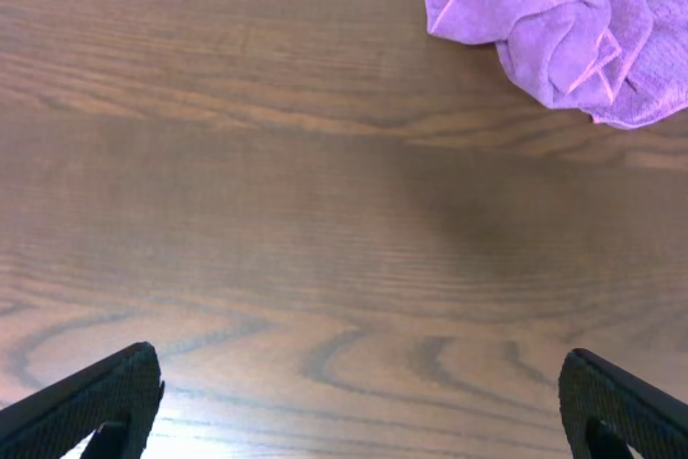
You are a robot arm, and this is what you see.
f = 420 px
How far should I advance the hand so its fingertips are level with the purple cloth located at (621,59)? Around 36.2 cm
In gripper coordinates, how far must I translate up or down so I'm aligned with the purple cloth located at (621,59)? Up 5.5 cm
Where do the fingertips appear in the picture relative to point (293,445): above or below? Above
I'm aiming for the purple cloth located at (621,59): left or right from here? Right
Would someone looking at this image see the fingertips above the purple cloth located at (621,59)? No
